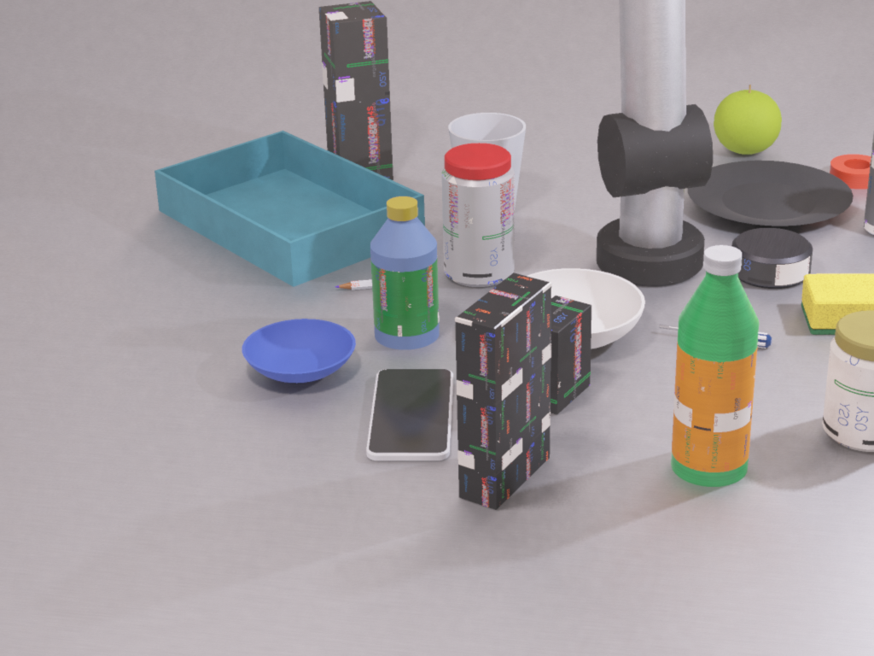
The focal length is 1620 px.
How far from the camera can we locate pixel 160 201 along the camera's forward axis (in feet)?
6.287

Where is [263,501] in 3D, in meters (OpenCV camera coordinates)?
(-0.148, 0.148, 1.387)

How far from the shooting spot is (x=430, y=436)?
1.457 meters

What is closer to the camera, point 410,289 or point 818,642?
point 818,642

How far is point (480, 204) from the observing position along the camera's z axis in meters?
1.680

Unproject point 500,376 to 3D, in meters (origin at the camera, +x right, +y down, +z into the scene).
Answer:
(0.051, 0.039, 1.313)

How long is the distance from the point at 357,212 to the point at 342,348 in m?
0.347

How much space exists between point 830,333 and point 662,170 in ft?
0.779

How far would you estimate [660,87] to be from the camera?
1.652 metres

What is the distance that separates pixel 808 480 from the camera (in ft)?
4.577

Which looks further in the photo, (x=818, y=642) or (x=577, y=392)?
(x=577, y=392)

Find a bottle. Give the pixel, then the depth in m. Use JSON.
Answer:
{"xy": [714, 376], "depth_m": 1.338}

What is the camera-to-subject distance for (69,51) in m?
2.456

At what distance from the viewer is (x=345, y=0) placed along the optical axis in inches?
104.39

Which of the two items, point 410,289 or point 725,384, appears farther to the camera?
point 410,289

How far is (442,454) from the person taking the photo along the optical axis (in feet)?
4.700

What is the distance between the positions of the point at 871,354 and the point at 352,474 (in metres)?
0.457

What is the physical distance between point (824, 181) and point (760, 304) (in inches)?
12.27

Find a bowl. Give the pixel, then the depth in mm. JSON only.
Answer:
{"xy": [299, 349], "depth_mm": 1611}
